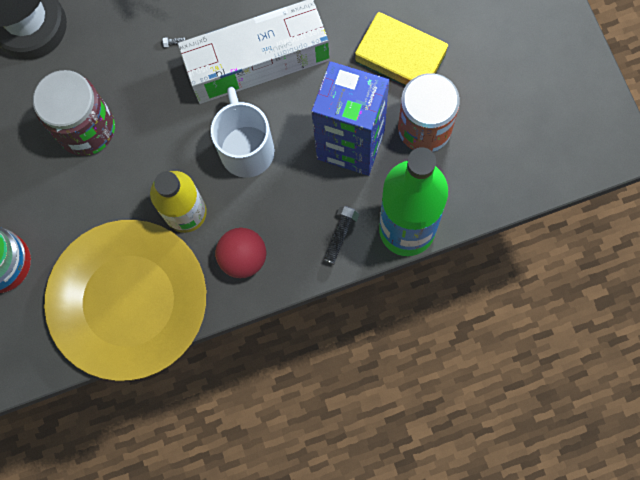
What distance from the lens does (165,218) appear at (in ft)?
4.256

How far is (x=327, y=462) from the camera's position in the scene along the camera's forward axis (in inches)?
77.98

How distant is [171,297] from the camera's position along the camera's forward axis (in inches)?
52.50

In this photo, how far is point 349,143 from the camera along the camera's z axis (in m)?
1.259

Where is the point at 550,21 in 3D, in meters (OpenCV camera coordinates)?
(0.325, -0.308, 1.409)

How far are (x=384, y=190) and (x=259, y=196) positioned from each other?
0.256 m

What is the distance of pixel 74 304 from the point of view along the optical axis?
133.2cm

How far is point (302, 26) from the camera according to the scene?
4.414 ft

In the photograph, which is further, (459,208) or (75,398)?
(75,398)

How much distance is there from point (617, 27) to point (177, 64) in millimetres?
1155

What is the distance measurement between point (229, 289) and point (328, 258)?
13.9 centimetres

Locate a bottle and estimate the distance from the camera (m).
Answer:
[412, 204], 1.133 m

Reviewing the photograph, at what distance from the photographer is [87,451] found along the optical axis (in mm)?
2002

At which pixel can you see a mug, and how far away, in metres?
[242, 138], 1.381 metres

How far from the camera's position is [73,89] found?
1281 millimetres

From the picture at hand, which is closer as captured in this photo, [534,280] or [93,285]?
[93,285]

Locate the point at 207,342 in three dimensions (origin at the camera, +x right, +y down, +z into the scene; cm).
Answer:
(-23.0, 21.0, 204.3)

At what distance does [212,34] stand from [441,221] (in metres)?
0.399

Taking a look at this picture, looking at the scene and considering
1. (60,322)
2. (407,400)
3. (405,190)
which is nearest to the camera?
(405,190)
